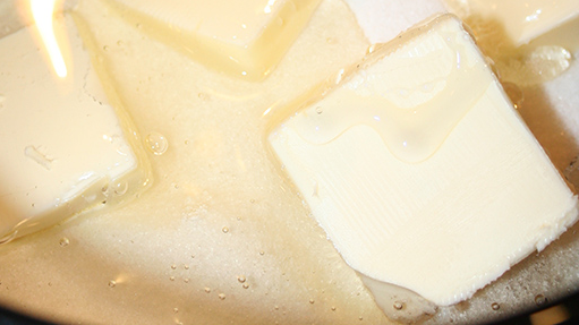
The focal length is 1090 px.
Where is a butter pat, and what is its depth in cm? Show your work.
Position in the image: (425, 167)
Edge pixels: (330, 92), (531, 250)
Apparent size = sqrt((531 - 330)^2 + (250 - 92)^2) = 256 px
True size: about 5.4 cm
Depth = focal length * true size / apparent size = 1090 * 5.4 / 256 = 23.0 cm
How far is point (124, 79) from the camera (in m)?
0.26
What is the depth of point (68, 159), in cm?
24.1
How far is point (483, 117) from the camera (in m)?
0.23
